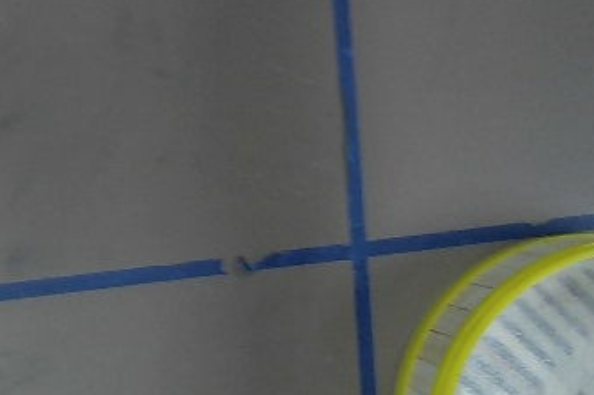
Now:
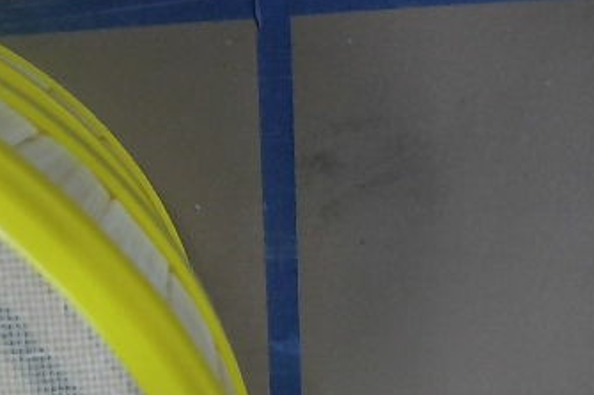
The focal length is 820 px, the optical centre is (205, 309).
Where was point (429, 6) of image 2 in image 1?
[39, 296]
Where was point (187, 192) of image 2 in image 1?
out of view
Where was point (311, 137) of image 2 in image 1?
out of view
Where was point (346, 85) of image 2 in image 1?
[2, 335]
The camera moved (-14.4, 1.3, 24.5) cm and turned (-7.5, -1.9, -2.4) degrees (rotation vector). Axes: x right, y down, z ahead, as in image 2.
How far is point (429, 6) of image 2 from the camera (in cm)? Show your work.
Match in image 1: (39, 296)
Lens distortion: small
Corrected for the turn = (39, 296) rotated by (7.5, 1.9, 2.4) degrees = (68, 182)
Parallax in x = 68 − 429 = -361 px
Pixels from centre = 68 − 205 = -137 px
Depth = (focal length × move right − pixels from centre × move ahead) / parallax = (820 × (-14.4) − (-137) × 24.5) / (-361) = (-11808 − (-3356.5)) / (-361) = -8451.5 / (-361) = 23.4 cm
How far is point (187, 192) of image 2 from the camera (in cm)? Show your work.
Match in image 1: out of view, so can't triangulate
Depth ≈ 24.5 cm
